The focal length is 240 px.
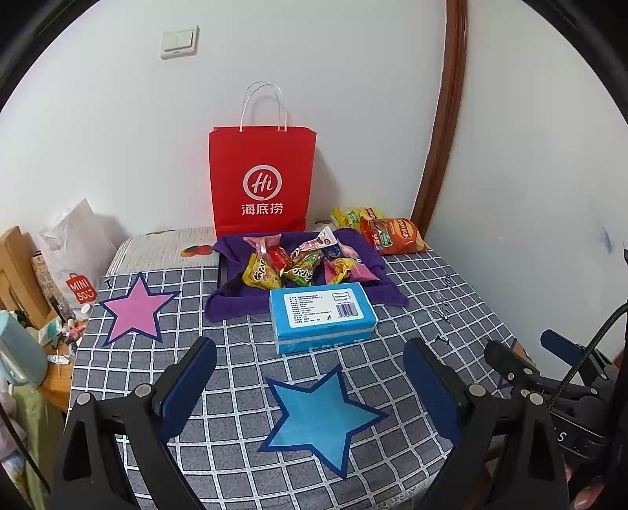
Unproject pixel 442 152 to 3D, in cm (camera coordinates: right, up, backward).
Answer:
(45.1, 40.9, -66.0)

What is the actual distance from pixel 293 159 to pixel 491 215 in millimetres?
588

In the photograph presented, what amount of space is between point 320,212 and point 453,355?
542mm

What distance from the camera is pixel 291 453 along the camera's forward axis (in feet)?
0.77

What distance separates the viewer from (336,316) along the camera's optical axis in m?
0.35

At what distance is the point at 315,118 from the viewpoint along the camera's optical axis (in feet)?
1.76

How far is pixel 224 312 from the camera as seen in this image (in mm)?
389

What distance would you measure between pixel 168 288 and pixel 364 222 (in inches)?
19.45

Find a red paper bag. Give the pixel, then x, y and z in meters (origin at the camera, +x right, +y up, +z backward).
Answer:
(262, 184), at (-0.103, 0.191, -0.495)

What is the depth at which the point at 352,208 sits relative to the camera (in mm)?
671

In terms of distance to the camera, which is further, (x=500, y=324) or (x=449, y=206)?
(x=449, y=206)

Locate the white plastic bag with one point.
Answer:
(81, 288)

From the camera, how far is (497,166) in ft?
1.61

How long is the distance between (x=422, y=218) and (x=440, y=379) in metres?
0.87

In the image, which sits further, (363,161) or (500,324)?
(363,161)

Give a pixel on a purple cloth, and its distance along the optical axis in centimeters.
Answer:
(236, 302), 38.7 centimeters

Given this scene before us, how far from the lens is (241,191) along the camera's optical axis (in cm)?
49.3

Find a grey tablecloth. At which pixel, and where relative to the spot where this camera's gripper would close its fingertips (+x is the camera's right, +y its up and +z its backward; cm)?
(412,314), offset (20.5, -4.8, -31.5)

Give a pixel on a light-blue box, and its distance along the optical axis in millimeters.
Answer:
[322,314], 355 millimeters

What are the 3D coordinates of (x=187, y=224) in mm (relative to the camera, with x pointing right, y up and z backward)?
(-341, 135, -606)

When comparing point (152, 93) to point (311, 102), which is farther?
point (311, 102)

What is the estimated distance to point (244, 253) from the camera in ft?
1.73
